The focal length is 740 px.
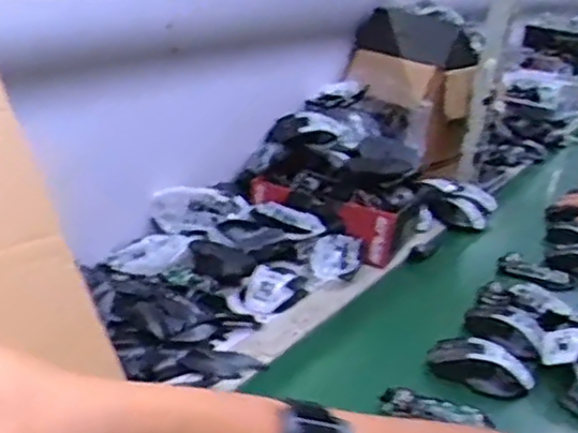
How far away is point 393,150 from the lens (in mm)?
1233

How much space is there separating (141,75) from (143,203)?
0.362m

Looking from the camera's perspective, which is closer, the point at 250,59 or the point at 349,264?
the point at 349,264

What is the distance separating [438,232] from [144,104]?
563 mm

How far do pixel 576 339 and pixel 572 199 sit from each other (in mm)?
597

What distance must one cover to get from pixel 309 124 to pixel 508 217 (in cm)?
43.6

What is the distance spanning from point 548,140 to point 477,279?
0.823 meters

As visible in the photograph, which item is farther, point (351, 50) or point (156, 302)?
point (351, 50)

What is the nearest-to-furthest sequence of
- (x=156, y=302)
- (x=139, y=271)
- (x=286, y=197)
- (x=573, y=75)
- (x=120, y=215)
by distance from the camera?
(x=156, y=302) → (x=139, y=271) → (x=286, y=197) → (x=120, y=215) → (x=573, y=75)

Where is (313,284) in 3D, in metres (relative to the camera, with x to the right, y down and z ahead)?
(0.034, 0.093, 1.011)

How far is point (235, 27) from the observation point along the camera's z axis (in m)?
1.170

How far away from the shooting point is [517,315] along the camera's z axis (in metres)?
0.936

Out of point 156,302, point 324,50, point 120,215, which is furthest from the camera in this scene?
point 120,215

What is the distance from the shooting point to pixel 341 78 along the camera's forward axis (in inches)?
52.66

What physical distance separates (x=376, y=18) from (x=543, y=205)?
0.492 meters

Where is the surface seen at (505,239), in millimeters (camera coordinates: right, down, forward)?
(387, 41, 1333)

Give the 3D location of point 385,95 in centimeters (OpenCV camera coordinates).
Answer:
(17.3, -21.7, 133.6)

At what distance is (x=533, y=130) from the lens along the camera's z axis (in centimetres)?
187.2

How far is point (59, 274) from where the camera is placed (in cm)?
52.9

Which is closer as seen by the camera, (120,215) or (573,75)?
(120,215)

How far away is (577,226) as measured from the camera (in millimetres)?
1320

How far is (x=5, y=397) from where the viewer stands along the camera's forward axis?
297mm

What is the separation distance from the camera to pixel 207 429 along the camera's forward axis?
0.334 metres
